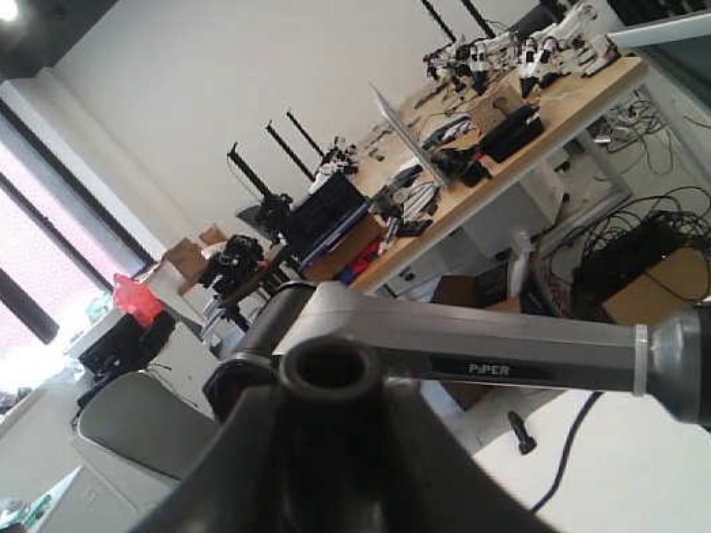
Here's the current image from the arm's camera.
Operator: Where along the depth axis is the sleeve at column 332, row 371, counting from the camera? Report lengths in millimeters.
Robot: Estimated at 115 mm.
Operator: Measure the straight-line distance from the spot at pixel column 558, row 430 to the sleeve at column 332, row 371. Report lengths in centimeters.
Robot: That's roughly 76.9 cm.
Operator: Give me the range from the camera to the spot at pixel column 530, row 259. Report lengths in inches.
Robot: That's 81.0 in.
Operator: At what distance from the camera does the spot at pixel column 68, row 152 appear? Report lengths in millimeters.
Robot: The spot at pixel column 68, row 152 sits about 5218 mm away.
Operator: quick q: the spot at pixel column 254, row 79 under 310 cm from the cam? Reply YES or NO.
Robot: NO
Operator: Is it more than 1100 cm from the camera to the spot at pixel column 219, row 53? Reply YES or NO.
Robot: NO
